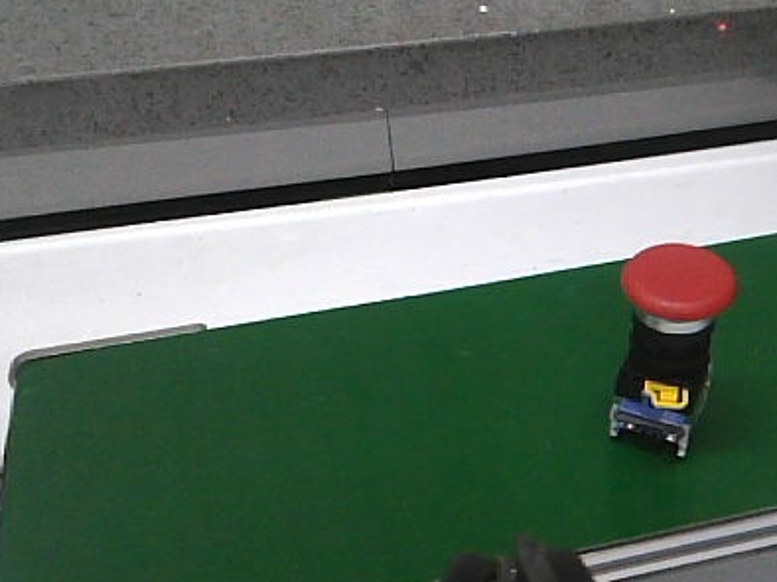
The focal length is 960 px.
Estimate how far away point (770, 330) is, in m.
0.413
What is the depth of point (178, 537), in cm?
34.2
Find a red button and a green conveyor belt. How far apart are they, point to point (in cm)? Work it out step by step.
Red button: at (675, 281), depth ≈ 31.2 cm
Green conveyor belt: at (241, 476), depth ≈ 36.1 cm
Difference in the image plane ≈ 16.7 cm
Depth difference = 36.1 - 31.2 = 4.9 cm
Straight-line distance = √(difference in the image plane² + depth difference²) = √(16.7² + 4.9²) = 17.4 cm
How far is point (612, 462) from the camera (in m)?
0.364
